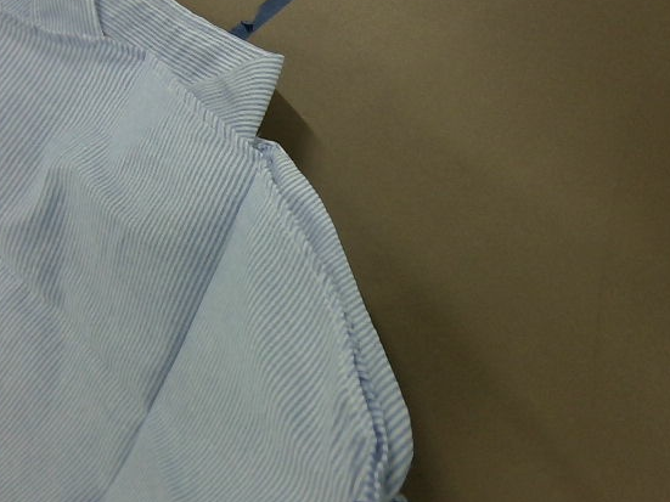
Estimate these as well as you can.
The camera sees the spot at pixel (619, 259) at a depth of 245 mm.
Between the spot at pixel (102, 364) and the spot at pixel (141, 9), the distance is 180 mm.
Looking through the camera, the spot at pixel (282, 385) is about 212 mm away.
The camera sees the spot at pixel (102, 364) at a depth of 269 mm.
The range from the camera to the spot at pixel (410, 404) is 256 mm.
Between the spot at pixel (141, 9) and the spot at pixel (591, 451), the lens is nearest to the spot at pixel (591, 451).
